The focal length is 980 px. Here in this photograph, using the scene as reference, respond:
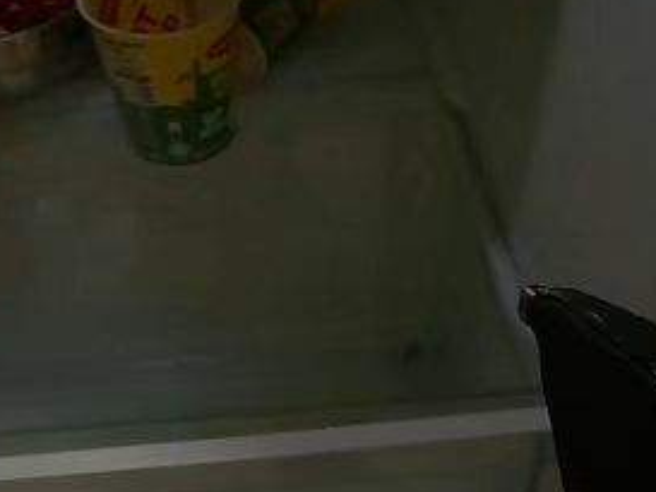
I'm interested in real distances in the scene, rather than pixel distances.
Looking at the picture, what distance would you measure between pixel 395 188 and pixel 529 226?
124mm

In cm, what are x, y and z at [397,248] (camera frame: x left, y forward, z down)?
(-3.8, 57.1, 0.0)

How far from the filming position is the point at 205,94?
49.5 cm

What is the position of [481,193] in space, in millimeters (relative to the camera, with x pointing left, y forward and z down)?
(-78, 519, -29)

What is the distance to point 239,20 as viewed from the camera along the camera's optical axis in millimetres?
484

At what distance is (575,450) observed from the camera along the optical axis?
0.107m

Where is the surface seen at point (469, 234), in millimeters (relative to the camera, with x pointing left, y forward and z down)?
(-73, 531, -8)

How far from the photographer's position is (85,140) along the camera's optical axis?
55.5 centimetres

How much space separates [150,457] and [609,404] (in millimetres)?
348

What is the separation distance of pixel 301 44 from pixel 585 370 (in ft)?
1.646

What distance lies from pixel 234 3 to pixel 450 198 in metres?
0.167

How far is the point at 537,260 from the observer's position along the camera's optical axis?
0.462m

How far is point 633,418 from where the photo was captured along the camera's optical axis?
0.307 feet

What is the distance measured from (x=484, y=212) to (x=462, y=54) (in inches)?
3.44

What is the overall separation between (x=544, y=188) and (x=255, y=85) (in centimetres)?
19.7

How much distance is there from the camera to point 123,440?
43.1cm

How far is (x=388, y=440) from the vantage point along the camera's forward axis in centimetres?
42.8

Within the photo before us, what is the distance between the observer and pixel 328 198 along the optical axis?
57.3 centimetres
